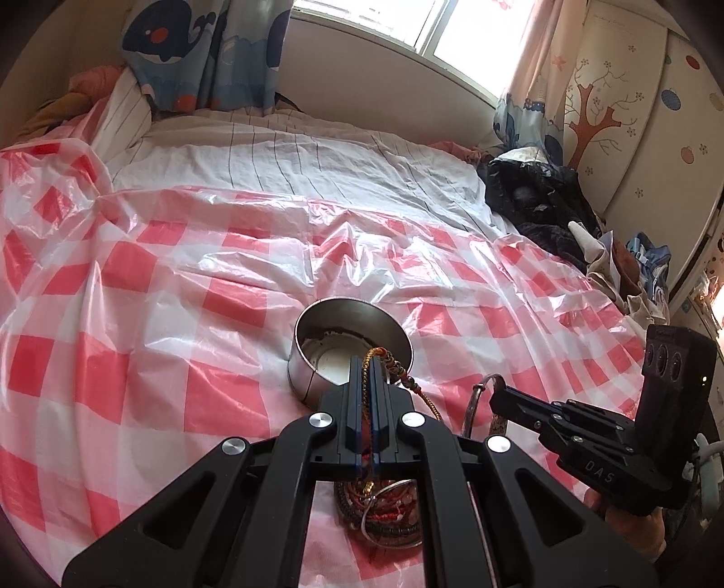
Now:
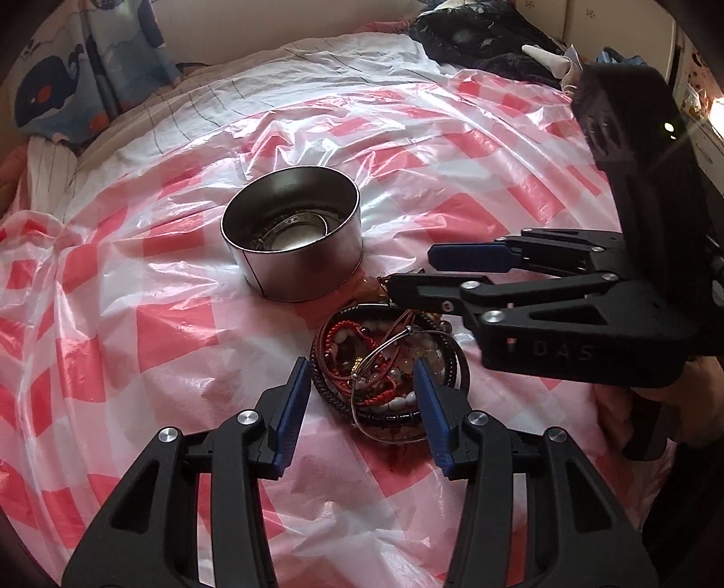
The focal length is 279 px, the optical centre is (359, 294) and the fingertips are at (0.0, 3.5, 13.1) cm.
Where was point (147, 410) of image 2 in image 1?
[180, 464]
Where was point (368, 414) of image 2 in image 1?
[369, 523]
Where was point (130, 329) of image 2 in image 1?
[178, 382]
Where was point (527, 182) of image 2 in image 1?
[528, 372]
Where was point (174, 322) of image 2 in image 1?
[227, 396]
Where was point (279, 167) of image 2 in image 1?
[343, 282]
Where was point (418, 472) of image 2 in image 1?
[388, 568]
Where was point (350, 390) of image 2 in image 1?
[362, 504]
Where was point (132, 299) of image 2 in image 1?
[183, 347]
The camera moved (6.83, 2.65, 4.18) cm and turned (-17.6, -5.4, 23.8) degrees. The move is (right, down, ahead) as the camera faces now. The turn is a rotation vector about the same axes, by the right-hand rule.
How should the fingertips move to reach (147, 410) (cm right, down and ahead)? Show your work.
Same point in image 1: (180, 464)
Lens distortion: too large to triangulate
Depth by eye ≈ 11.6 cm
Right of the camera ≈ -12.3 cm
Down from the camera ≈ 6.7 cm
From the fingertips = (right, down, depth) - fingertips = (-12.3, 6.7, 11.6) - (0.0, 3.5, 13.1) = (-12.3, 3.2, -1.5) cm
Would closing now pinch that exact spot? no
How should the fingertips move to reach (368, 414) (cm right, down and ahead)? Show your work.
Same point in image 1: (369, 523)
Lens distortion: too large to triangulate
Depth by eye ≈ 13.0 cm
Right of the camera ≈ 0.4 cm
Down from the camera ≈ 5.9 cm
From the fingertips = (right, down, depth) - fingertips = (0.4, 5.9, 13.0) - (0.0, 3.5, 13.1) = (0.4, 2.4, -0.1) cm
Would closing now pinch that exact spot? no
